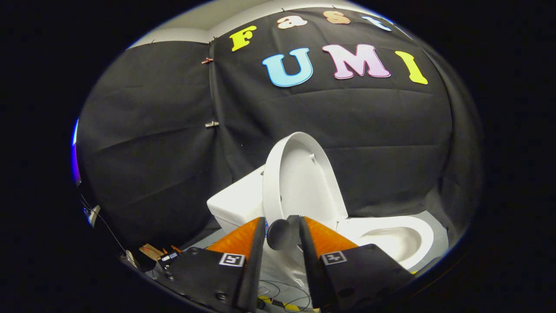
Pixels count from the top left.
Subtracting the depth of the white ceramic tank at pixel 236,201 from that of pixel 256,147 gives 70cm.
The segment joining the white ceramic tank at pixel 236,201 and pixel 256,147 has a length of 73cm.
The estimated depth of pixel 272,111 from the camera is 79cm.
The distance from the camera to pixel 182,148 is 75cm.
